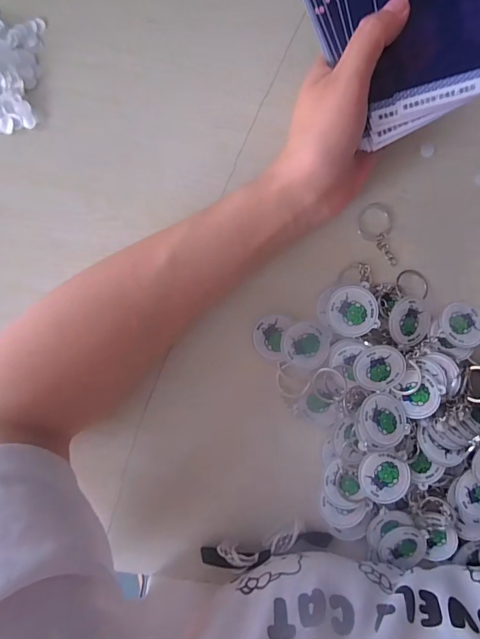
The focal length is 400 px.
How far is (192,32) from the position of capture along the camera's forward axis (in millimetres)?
268

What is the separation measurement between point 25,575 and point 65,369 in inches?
3.52

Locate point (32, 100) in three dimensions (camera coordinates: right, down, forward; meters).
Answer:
(-0.131, -0.142, 0.277)

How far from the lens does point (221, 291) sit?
0.825 feet

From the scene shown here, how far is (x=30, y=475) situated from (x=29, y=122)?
8.47 inches

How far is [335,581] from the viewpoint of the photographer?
0.761 feet

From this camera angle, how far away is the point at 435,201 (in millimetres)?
263

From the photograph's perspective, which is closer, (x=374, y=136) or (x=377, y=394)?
(x=374, y=136)

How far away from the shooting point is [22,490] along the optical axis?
8.29 inches

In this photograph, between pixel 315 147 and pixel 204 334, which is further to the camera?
pixel 204 334

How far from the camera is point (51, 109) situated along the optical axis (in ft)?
0.912

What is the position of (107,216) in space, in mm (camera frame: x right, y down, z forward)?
(-86, -70, 283)

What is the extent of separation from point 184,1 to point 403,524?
38.3 centimetres

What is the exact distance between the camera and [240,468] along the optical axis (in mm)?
298

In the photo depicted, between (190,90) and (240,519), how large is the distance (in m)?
0.299

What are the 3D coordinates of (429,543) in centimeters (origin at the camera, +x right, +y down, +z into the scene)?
(13.6, 15.8, 27.5)

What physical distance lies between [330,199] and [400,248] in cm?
7.3

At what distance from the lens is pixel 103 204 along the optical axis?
0.920 ft

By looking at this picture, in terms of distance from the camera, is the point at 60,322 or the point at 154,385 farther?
the point at 154,385

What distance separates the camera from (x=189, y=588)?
280mm

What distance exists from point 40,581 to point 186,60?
30.1cm
